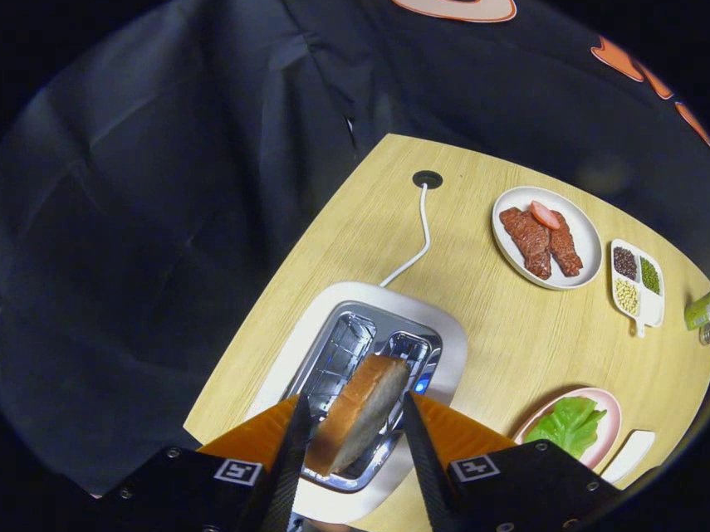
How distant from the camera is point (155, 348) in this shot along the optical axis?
0.51 metres

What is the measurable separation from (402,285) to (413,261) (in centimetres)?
4.7

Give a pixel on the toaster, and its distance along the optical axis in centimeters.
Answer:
[435,329], 17.1 centimeters

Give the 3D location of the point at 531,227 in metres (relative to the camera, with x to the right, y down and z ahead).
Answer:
(0.273, -0.074, 0.356)

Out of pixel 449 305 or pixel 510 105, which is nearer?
pixel 449 305

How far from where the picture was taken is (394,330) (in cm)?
18.0

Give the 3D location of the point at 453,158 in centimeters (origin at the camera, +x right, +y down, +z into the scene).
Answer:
(20.7, -26.4, 51.1)

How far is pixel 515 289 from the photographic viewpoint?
1.128ft

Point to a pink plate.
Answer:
[609, 408]

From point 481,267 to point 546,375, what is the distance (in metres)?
0.20

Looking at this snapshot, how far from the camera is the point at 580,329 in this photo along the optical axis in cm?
28.5

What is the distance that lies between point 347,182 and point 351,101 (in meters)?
0.41

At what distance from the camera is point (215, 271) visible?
0.69 metres

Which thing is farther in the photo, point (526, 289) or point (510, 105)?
point (510, 105)

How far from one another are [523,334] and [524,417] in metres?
0.13

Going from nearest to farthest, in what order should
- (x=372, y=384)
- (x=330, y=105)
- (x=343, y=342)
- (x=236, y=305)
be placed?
1. (x=372, y=384)
2. (x=343, y=342)
3. (x=330, y=105)
4. (x=236, y=305)

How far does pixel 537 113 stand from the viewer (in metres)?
0.41

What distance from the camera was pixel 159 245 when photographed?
0.51m

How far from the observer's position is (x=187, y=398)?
1.917ft
